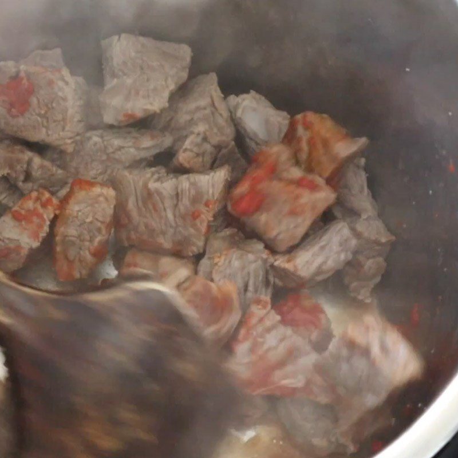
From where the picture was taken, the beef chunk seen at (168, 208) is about 30.3 cm away.
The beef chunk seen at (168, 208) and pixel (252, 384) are 6.7 cm apart.
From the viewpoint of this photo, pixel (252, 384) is 27.7 cm away.
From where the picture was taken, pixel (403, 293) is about 28.2 cm away.
